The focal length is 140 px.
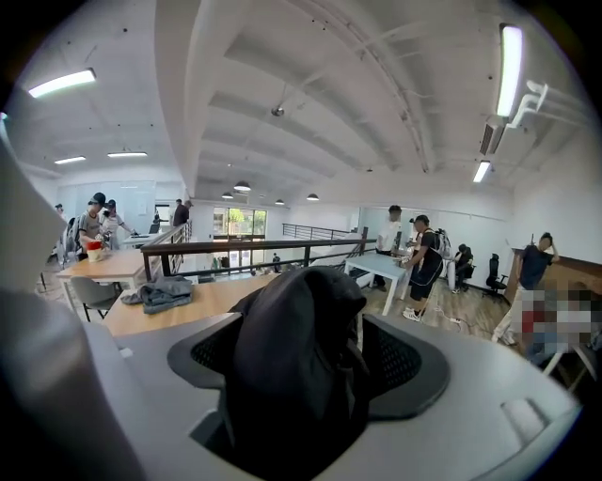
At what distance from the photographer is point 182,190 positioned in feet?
13.74

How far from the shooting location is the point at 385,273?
5.315 ft

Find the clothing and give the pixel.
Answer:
[296,358]

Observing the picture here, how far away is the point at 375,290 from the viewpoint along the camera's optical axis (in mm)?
2693

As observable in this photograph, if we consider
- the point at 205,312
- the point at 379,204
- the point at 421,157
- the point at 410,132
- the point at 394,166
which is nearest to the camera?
the point at 205,312

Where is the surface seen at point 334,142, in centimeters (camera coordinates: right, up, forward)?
(104.1, 311.7, 375.9)

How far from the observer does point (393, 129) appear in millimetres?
2449

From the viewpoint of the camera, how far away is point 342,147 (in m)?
3.94

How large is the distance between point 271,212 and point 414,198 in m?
6.52

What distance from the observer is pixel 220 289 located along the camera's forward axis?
872mm

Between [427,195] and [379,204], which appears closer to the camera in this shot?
[427,195]

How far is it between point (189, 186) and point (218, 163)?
177.5cm

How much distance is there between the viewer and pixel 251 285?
1.02 metres

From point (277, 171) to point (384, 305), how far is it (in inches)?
254.36

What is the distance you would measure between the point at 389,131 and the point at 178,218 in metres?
5.84

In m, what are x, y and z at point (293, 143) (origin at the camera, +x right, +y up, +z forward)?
(-0.235, 3.233, 4.007)

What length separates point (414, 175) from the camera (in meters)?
3.92
